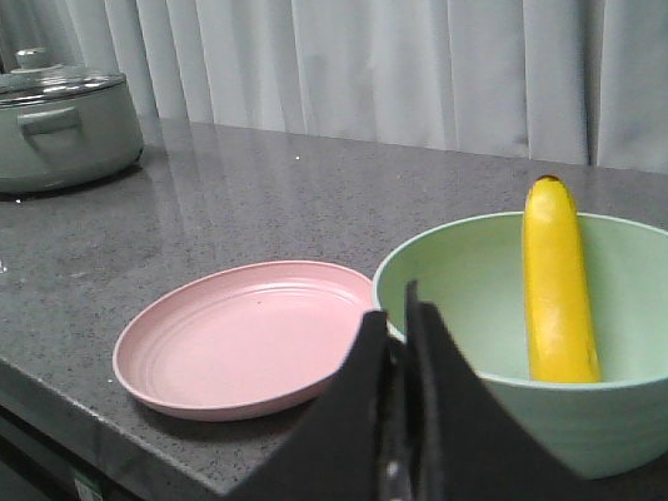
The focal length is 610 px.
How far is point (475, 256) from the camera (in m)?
0.440
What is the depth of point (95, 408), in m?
0.433
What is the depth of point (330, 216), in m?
0.740
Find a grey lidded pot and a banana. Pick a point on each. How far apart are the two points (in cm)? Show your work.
Grey lidded pot: pixel (56, 130), depth ≈ 87.7 cm
Banana: pixel (557, 289), depth ≈ 38.4 cm
Difference across the image ≈ 59.2 cm
Depth difference = 87.7 - 38.4 = 49.3 cm
Total distance = √(difference across the image² + depth difference²) = √(59.2² + 49.3²) = 77.0 cm
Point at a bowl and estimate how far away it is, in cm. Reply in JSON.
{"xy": [644, 402], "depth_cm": 26.9}
